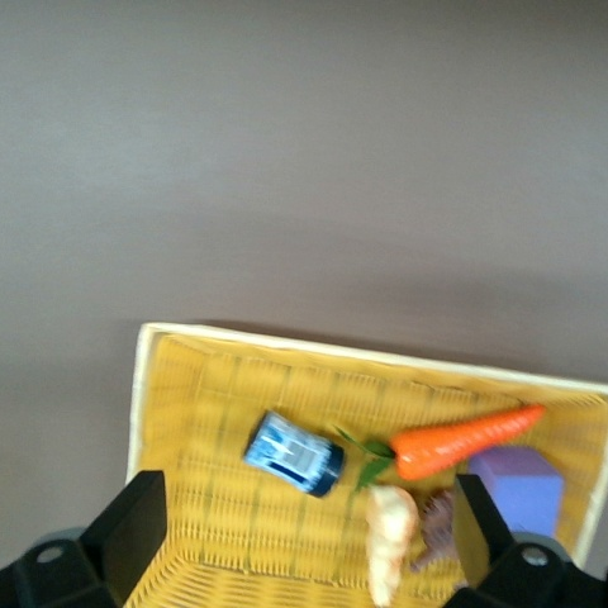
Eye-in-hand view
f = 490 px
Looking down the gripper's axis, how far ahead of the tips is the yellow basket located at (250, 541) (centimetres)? Approx. 28.2 centimetres.
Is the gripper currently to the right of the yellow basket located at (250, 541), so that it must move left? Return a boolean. True
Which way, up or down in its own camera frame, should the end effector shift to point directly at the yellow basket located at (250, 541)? Down.
